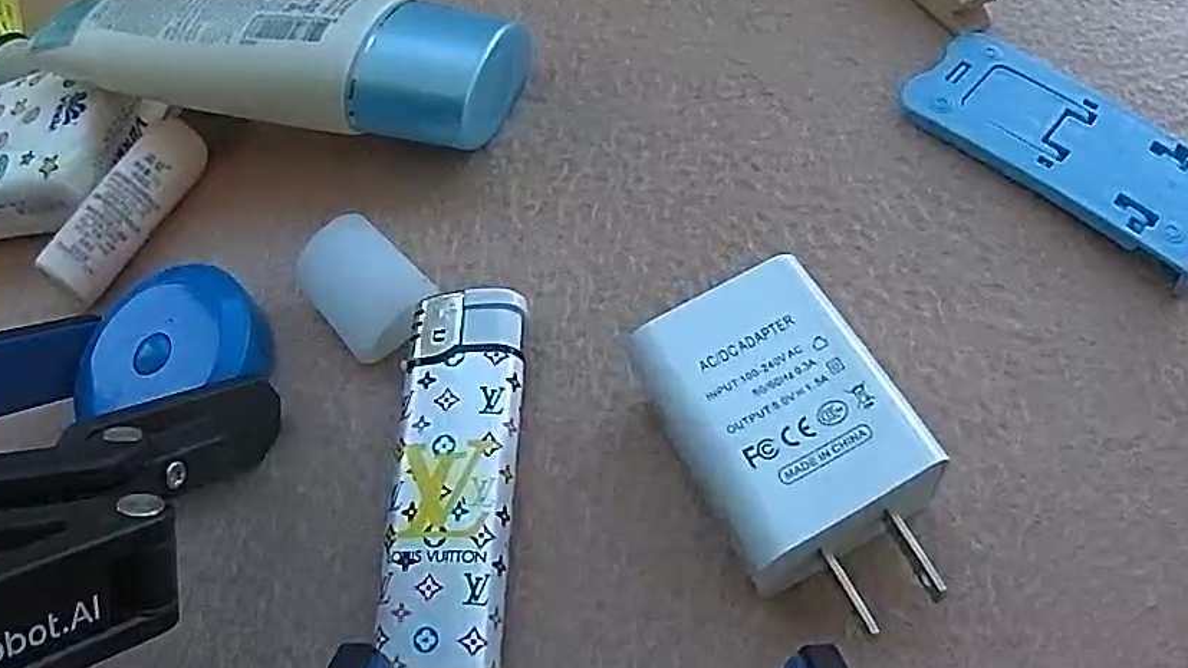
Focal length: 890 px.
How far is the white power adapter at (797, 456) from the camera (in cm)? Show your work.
Real size ≈ 3.5 cm
Edge pixels: (710, 508), (902, 395)
Size in pixels = √((902 − 710)² + (508 − 395)²) = 223 px
Distance from the camera = focal length × real size ÷ size in pixels = 890 × 3.5 ÷ 223 = 14.0 cm
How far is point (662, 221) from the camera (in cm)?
18.2
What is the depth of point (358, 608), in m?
0.16
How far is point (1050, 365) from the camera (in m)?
0.15
